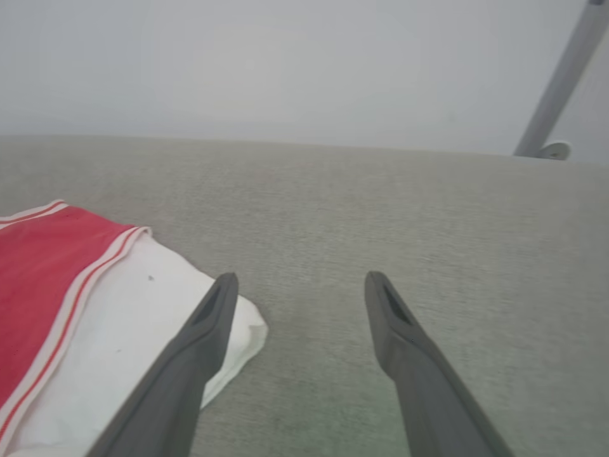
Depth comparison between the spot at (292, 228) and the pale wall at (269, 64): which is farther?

pale wall at (269, 64)

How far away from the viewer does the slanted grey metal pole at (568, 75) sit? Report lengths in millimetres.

393

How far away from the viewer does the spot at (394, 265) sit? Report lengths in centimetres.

21.9

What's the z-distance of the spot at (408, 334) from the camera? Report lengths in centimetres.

8.1

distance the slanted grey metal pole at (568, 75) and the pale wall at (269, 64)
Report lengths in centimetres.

38.3

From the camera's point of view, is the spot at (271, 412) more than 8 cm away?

Yes

